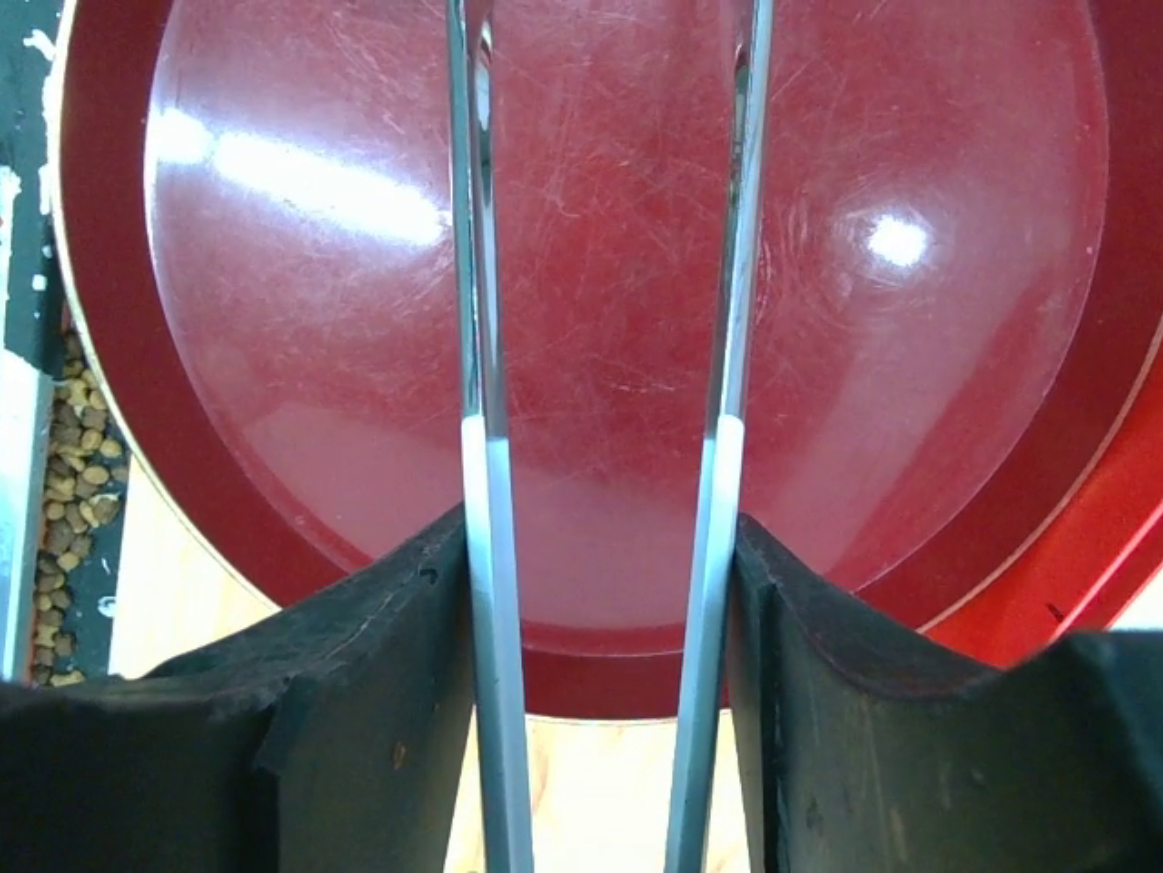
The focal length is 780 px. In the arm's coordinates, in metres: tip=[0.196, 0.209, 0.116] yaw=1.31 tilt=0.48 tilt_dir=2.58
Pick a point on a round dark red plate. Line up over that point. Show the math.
Round dark red plate: pixel (985, 119)
Spot straight below the gripper: (568, 361)
Offset right in the picture ≈ 0.123 m
Offset up in the picture ≈ 0.067 m
Picture right, in the arm's axes = (cos(yaw), sin(yaw)) = (cos(1.31), sin(1.31)) = (0.258, 0.966)
Picture up, in the arm's axes = (-sin(yaw), cos(yaw)) = (-0.966, 0.258)
Move = offset right * picture right + offset up * picture up = 0.123 * (0.258, 0.966) + 0.067 * (-0.966, 0.258) = (-0.033, 0.136) m
Target = tip + move = (0.196, 0.209) + (-0.033, 0.136) = (0.163, 0.345) m
Distance to move = sqrt((-0.033)^2 + 0.136^2) = 0.140 m
Lined up already (within 0.02 m)? 0.140 >= 0.02, so no
